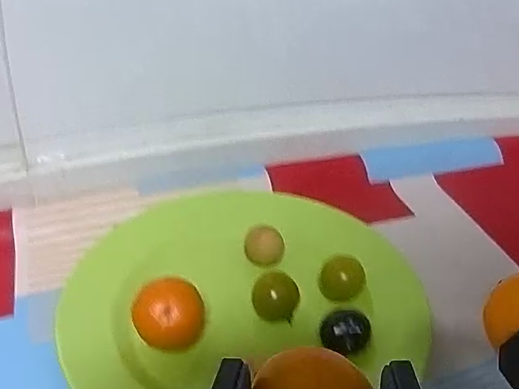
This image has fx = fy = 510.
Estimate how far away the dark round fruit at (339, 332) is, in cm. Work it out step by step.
Actual span ≈ 2.8 cm
Edge pixels: (319, 332), (371, 332)
Span in the image = 371 - 319 = 52 px
Distance from the camera = focal length × actual span / span in the image = 510 × 2.8 / 52 = 27.5 cm
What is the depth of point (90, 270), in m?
0.299
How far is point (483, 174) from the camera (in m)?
0.466
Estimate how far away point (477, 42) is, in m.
0.441
